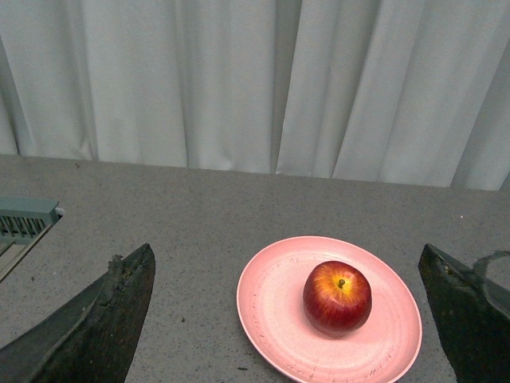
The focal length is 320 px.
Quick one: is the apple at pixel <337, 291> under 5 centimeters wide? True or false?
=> false
